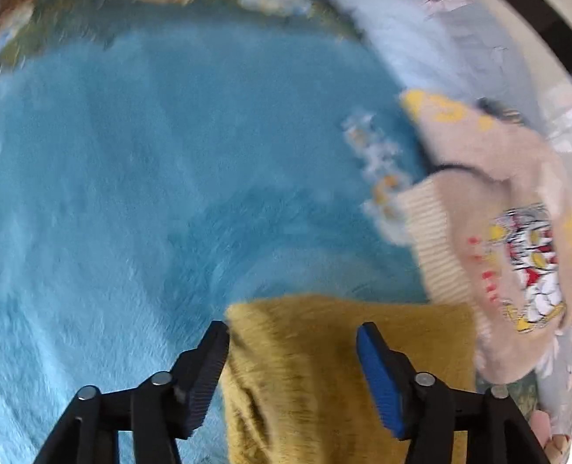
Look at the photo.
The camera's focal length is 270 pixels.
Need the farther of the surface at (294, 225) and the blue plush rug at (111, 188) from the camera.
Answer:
surface at (294, 225)
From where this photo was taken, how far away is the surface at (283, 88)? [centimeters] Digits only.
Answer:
29.3
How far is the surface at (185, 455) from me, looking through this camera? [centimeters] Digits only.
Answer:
12.0
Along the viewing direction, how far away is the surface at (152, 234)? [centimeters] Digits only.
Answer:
16.9
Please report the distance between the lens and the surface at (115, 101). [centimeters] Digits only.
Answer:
18.7
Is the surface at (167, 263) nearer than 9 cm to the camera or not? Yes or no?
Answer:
No
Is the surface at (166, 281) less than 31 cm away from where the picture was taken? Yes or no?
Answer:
Yes
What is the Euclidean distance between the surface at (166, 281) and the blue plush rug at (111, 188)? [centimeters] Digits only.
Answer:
8.3
